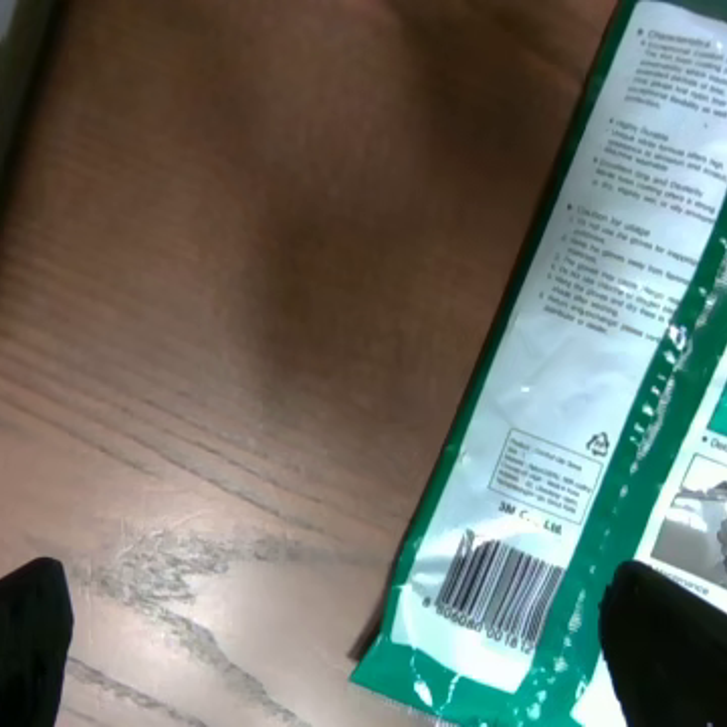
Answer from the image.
right of the claw: the packet seen at (679, 467)? (yes/no)

yes

In the direction the gripper is pointing, how far off is the packet seen at (679, 467)? Answer in centimetres. Just the number.

10.8

